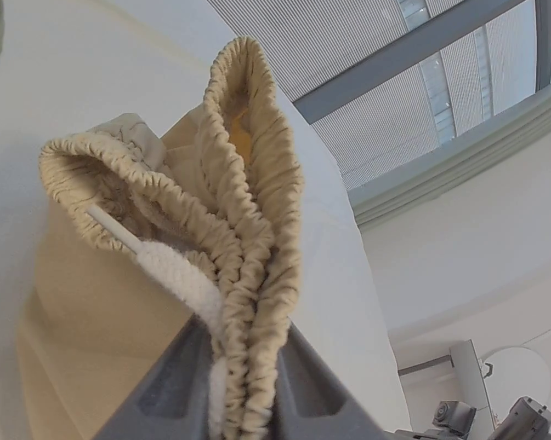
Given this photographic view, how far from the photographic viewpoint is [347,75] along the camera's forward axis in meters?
1.31

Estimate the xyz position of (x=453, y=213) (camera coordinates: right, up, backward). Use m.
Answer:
(1.235, 0.003, -1.850)

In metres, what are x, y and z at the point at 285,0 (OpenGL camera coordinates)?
(0.070, 0.916, -0.983)

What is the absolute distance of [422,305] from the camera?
5.947 ft

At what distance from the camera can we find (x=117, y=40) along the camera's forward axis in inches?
11.87

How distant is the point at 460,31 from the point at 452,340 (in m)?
2.10

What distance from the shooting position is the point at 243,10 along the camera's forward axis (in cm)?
99.1

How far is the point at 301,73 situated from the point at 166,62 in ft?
3.49

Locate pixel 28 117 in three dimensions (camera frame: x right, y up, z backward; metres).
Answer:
(-0.211, 0.080, -0.177)

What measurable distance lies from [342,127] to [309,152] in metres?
0.60

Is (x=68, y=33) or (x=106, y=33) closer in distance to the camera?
(x=68, y=33)

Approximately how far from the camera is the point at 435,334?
2.11 metres

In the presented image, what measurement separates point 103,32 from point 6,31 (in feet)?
0.48

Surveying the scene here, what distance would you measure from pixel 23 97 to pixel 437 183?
208.8 cm

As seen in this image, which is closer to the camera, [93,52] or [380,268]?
[93,52]

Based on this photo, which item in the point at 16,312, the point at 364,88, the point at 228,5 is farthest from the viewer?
the point at 364,88

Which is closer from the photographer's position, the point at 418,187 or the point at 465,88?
the point at 465,88

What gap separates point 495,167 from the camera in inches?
68.85

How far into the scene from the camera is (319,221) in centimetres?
79.9

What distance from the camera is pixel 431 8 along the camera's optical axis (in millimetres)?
1073

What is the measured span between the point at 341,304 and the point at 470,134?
1525 millimetres

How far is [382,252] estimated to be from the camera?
6.674 feet

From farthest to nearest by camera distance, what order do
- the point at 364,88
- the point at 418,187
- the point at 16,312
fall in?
the point at 418,187, the point at 364,88, the point at 16,312
